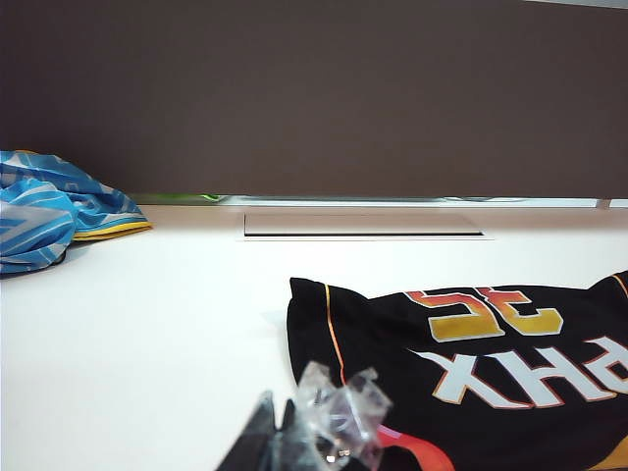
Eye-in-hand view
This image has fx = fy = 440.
> Tell me how far into the scene the jersey at pixel 470,363 sits, measured from the camera. I need it in cm. Number only.
39.7
> What's the camera's distance to the blue cloth at pixel 50,210? I need it in cm. Number only.
52.8
> Range to the spot at 47,172? I need it in cm. Number only.
60.8
> What's the camera depth reading for the spot at 554,131? I need it in cm. Number only.
77.0
> What's the z-distance of the spot at 460,69 from the camera? I need it in cm. Number only.
69.9
> Please give distance of the blue cloth at pixel 50,210 from the jersey at pixel 470,363. I need it in cm. Number only.
49.2
> what depth is the spot at 326,223 at
I need it in cm. Number only.
70.9
